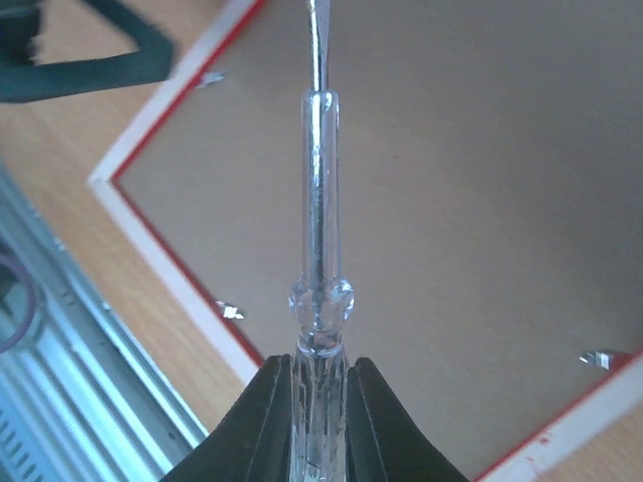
what depth is the spot at (398, 300) at
Answer in centimetres. Answer in JSON. Answer: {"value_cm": 23.4}
How much farther into the scene does the spot at (202, 211) lie than the spot at (573, 460) in centimetres? Answer in JSON. Answer: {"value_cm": 7.1}
Kindly provide the distance between the spot at (398, 300) and the spot at (573, 460). Answer in centimetres. Answer in JSON. Answer: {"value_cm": 12.0}
How much greater is the camera distance to the spot at (140, 235) than to the spot at (539, 342) in centimetres? Answer in JSON. Answer: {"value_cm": 8.1}
Does the camera see the spot at (638, 294) from a shorter distance than the spot at (219, 366)? Answer in JSON. Answer: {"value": true}
